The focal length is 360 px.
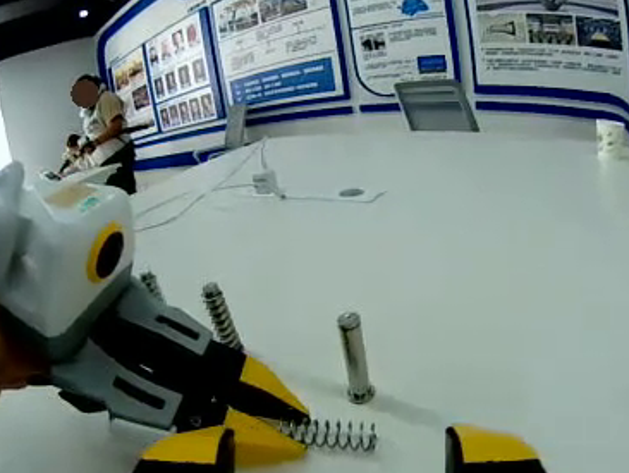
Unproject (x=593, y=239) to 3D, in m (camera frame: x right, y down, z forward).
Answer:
(0.299, -0.002, 0.305)

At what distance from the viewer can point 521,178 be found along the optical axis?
1.694 ft

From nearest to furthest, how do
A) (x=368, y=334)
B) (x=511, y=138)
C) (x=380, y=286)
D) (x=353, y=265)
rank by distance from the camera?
(x=368, y=334), (x=380, y=286), (x=353, y=265), (x=511, y=138)

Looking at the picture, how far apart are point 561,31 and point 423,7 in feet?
2.676

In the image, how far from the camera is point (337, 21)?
6.943 feet

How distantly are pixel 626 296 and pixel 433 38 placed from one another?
6.838 feet

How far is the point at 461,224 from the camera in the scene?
1.287ft

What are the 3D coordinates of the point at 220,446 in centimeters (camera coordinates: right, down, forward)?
(-2.7, 5.7, 8.5)

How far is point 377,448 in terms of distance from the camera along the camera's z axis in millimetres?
163

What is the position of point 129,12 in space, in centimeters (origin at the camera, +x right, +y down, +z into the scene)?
(-216.3, -259.2, 318.2)

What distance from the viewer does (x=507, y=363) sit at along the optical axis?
7.63 inches

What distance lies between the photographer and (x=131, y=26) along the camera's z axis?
3260mm

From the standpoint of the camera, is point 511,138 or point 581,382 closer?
point 581,382

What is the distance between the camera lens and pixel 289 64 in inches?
97.53

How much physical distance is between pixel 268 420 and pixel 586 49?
2197mm

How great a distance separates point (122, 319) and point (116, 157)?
267.0 cm

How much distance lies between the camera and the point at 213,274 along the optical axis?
0.383 metres

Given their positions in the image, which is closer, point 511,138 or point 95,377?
point 95,377

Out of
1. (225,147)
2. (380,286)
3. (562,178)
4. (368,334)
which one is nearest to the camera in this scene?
(368,334)

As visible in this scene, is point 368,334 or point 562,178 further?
point 562,178

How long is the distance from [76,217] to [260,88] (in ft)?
9.475

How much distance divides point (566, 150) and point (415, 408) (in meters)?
0.777

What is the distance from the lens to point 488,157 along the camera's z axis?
0.664m
